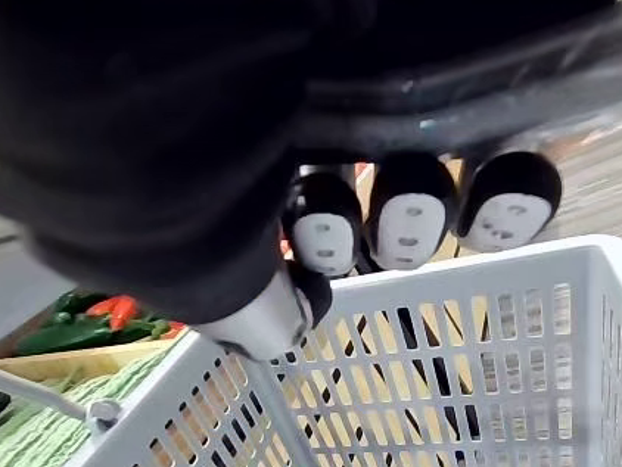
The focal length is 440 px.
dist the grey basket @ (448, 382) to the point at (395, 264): 22.5 centimeters.
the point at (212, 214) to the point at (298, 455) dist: 33.6 centimeters.
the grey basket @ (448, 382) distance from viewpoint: 29.1 centimeters.
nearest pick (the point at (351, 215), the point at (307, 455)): The point at (351, 215).
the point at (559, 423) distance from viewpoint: 27.3 centimeters.
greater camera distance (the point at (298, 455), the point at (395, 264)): The point at (298, 455).
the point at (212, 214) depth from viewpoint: 6.4 centimeters.
